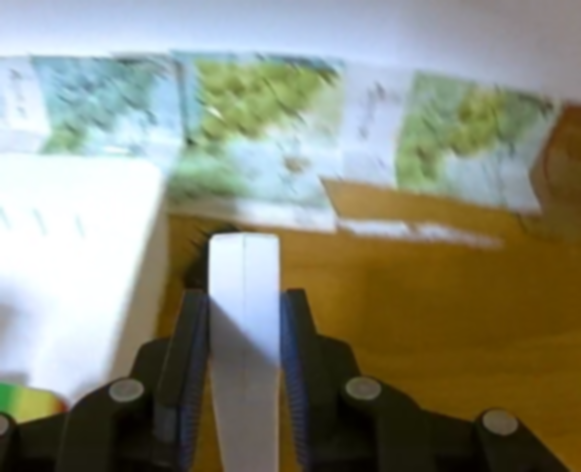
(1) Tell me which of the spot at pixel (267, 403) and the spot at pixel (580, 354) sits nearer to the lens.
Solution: The spot at pixel (267, 403)
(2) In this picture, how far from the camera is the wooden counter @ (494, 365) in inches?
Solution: 12.1 inches
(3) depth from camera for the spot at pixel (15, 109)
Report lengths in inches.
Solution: 16.6 inches
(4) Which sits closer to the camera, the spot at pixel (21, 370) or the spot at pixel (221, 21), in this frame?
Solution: The spot at pixel (21, 370)
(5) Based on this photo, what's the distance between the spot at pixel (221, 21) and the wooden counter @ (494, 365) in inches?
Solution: 13.9 inches
